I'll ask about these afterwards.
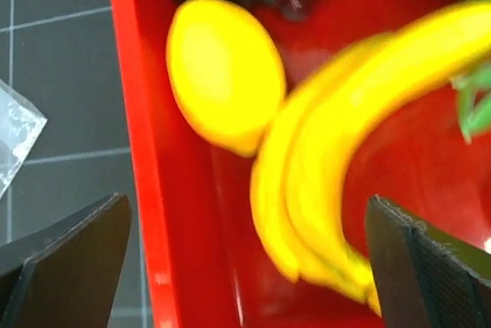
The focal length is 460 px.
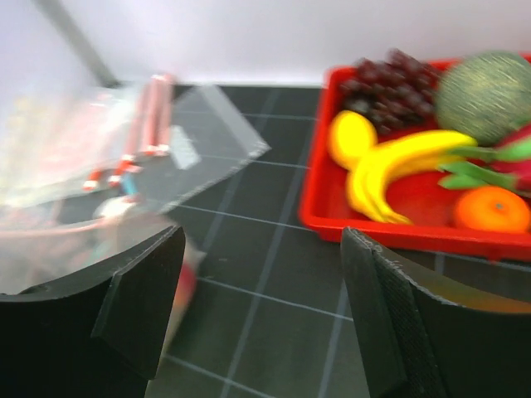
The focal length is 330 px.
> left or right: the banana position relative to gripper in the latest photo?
Right.
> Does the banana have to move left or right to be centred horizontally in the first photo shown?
Left.
